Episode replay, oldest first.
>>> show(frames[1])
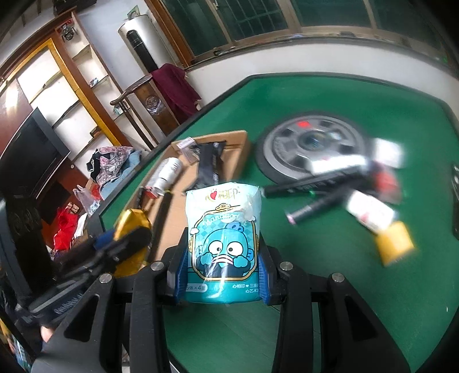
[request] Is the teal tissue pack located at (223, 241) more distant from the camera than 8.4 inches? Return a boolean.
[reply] false
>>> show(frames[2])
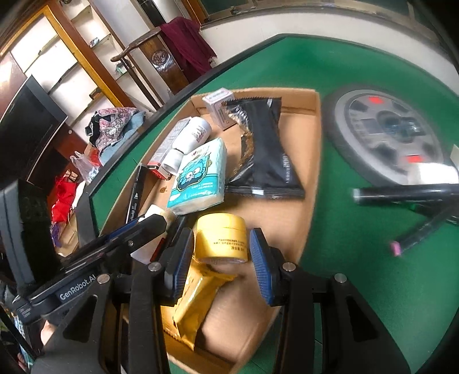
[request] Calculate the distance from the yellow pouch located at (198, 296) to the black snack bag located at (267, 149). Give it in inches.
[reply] 5.1
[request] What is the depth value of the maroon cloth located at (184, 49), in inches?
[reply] 29.2
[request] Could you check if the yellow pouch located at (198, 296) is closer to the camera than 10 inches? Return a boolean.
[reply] true
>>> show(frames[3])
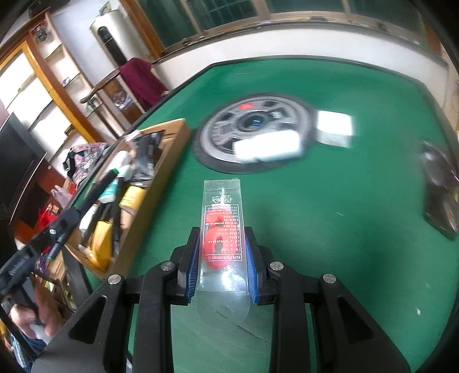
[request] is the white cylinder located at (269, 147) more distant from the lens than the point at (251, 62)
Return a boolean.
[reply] false
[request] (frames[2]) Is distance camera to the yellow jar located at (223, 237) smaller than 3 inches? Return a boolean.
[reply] false
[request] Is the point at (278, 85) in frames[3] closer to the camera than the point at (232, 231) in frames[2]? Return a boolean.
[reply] false
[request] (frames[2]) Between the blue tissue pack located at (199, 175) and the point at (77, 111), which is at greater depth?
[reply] point at (77, 111)
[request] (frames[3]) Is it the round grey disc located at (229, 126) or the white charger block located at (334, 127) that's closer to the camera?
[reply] white charger block
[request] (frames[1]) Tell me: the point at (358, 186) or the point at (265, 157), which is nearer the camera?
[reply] point at (358, 186)
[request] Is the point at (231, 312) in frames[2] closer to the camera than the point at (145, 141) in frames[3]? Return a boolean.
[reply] true
